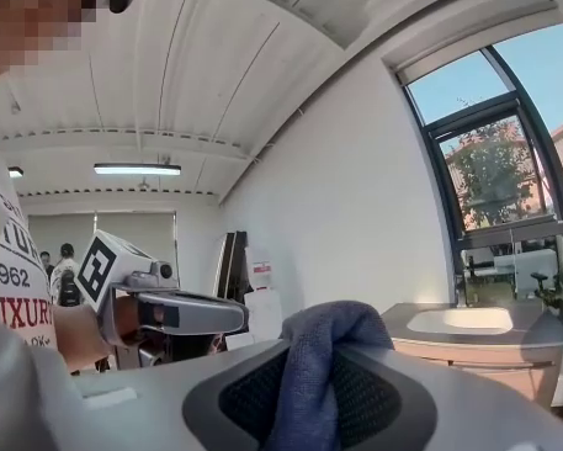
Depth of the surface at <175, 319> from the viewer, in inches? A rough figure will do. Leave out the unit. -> 6
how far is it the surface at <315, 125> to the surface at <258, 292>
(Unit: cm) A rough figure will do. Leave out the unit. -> 184
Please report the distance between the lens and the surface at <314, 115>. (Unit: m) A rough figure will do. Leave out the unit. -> 1.84
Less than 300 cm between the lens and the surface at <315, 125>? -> yes
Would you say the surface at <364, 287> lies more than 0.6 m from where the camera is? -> yes
